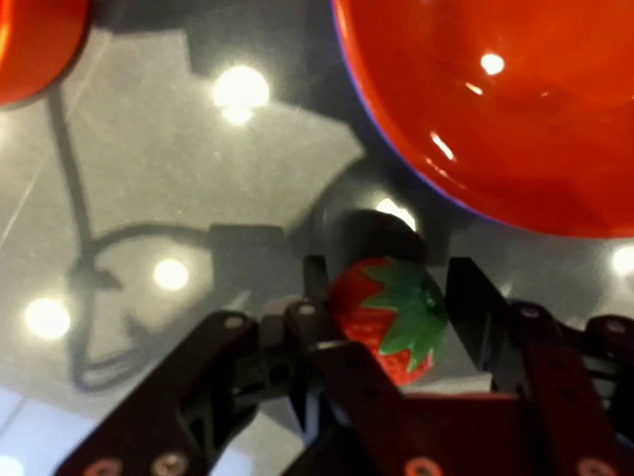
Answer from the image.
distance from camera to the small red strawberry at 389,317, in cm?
15.0cm
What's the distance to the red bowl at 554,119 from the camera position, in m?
0.158m
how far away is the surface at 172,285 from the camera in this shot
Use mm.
198mm
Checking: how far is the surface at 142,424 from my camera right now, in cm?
8.4cm
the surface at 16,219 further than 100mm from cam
yes
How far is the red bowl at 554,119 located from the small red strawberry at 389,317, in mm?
83mm
